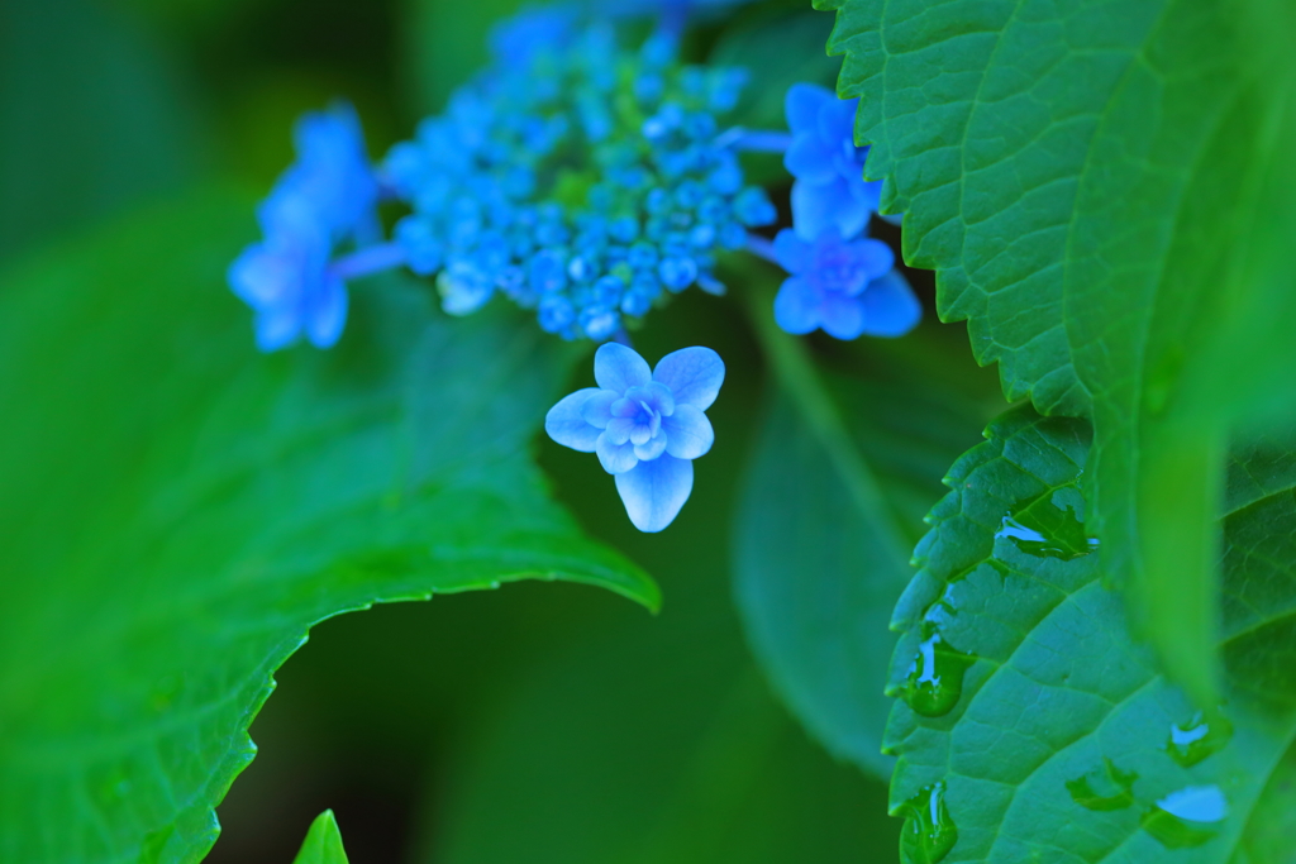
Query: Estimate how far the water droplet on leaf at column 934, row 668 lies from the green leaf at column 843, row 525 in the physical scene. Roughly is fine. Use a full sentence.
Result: Measured point to point, the green leaf at column 843, row 525 and the water droplet on leaf at column 934, row 668 are 6 centimeters apart.
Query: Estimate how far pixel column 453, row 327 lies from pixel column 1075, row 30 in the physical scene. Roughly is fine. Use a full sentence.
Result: Measured point to point, pixel column 1075, row 30 and pixel column 453, row 327 are 10 centimeters apart.
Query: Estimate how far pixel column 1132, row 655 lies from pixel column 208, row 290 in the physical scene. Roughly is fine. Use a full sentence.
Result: Measured point to point, pixel column 208, row 290 and pixel column 1132, row 655 are 18 centimeters apart.
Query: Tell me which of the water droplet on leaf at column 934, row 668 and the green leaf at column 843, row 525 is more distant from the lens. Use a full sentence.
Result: Checking the water droplet on leaf at column 934, row 668 against the green leaf at column 843, row 525, the farther from the camera turns out to be the green leaf.
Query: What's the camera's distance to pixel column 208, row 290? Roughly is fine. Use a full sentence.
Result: The camera is separated from pixel column 208, row 290 by 25 centimeters.
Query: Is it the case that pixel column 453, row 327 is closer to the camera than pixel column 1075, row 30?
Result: nope
